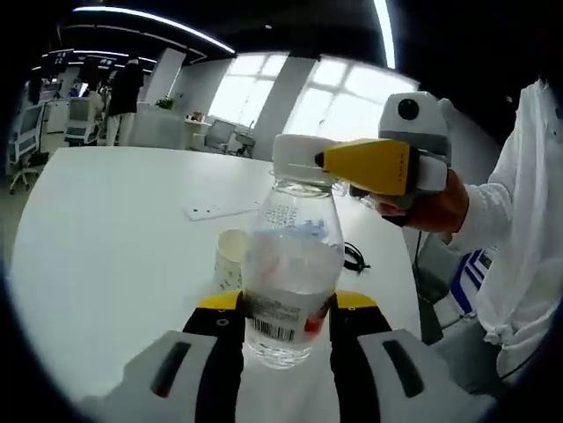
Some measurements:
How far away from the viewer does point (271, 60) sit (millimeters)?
2874 mm
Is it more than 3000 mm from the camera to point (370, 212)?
no
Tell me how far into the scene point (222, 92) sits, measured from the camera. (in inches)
141.4 in
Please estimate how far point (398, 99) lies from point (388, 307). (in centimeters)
42.0 cm
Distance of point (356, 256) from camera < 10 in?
no
